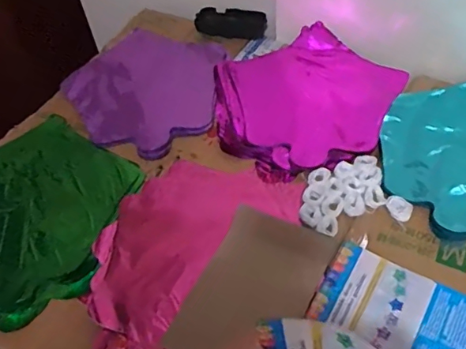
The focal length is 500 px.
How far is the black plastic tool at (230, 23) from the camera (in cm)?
79.9
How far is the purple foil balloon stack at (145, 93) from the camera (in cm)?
70.5
